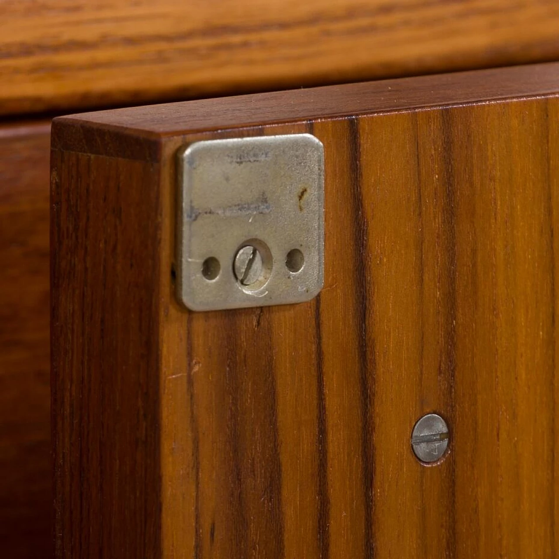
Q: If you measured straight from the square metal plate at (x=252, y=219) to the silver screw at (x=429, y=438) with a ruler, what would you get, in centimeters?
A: Approximately 5.5 cm
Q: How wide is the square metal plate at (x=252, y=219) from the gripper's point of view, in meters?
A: Approximately 0.029 m
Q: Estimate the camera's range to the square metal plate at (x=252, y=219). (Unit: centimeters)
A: Approximately 23.6 cm
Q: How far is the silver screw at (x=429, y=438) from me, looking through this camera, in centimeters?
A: Approximately 25.9 cm
